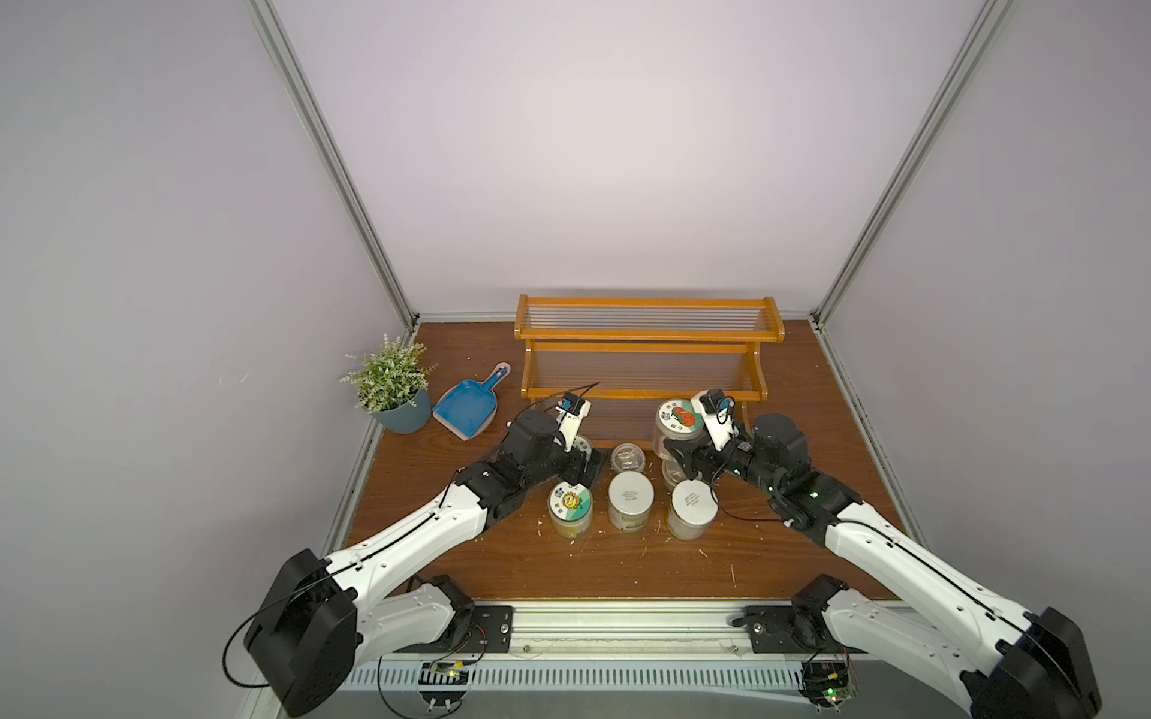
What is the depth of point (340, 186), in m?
0.94
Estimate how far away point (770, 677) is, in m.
0.71
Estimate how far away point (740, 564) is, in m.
0.82
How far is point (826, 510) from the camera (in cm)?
55.1
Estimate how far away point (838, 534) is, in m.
0.53
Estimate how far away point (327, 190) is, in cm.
93.2
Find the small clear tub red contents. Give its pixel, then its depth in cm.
(626, 456), 89.4 cm
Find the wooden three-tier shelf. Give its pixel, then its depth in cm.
(603, 352), 95.9 cm
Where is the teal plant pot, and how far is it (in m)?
(409, 417), 0.915 m
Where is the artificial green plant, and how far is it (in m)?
(389, 376), 0.890 m
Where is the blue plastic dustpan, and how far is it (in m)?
(467, 407), 1.048 m
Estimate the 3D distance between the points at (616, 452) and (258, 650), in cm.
61.3
